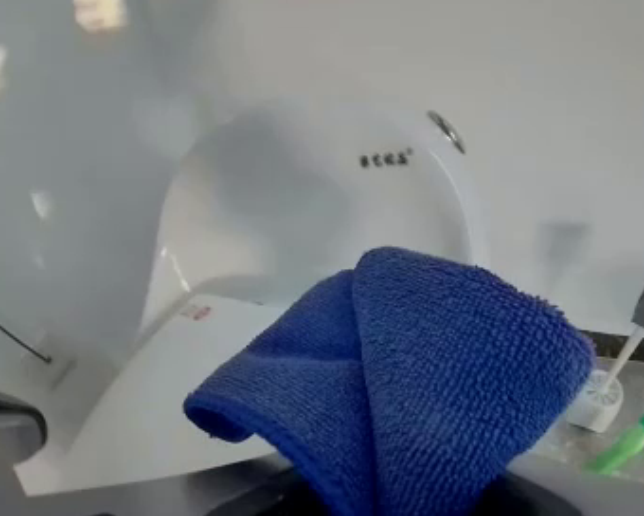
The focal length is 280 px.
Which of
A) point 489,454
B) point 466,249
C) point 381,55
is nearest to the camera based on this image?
point 489,454

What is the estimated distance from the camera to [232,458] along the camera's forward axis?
197 millimetres

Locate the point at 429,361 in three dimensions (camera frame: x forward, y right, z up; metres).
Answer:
(0.066, 0.027, -0.026)

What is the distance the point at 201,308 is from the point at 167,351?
0.061m

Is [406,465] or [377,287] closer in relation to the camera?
[406,465]

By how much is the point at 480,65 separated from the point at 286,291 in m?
0.445

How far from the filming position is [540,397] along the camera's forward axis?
49mm

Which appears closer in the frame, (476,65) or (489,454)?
(489,454)

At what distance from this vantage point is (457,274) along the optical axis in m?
0.074

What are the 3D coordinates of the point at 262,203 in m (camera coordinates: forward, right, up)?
(0.322, -0.065, 0.059)

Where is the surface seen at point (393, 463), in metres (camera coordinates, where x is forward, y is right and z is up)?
(0.059, 0.015, -0.051)

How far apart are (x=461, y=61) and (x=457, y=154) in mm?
312

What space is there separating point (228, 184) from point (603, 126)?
1.802 feet

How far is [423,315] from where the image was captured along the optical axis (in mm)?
74

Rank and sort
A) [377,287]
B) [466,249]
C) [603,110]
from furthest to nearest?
[603,110] → [466,249] → [377,287]

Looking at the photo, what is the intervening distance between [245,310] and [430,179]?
22.2cm

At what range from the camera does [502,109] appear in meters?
0.386

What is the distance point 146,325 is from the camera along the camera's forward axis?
1.217 ft

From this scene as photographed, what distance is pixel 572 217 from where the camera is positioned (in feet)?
1.303

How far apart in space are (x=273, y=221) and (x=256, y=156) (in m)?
0.069

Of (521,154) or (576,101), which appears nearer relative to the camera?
(576,101)

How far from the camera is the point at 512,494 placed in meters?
0.045

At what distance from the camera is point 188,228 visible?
374 mm
